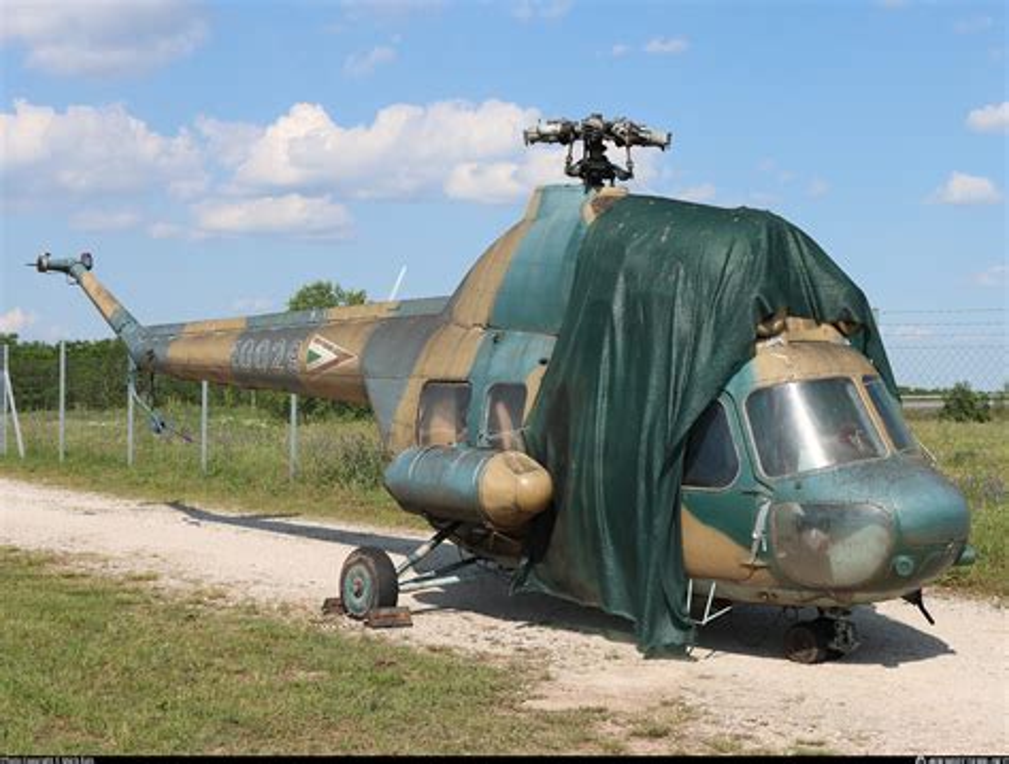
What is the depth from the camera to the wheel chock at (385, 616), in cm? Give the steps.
Edges: (364, 620), (412, 619)
Real size across the line of sight ≈ 38.5 cm
Size in pixels = √((412 − 364)² + (620 − 619)²) = 48 px
Focal length ≈ 1250 px
Distance = focal length × real size / size in pixels = 1250 × 38.5 / 48 = 1002.6 cm
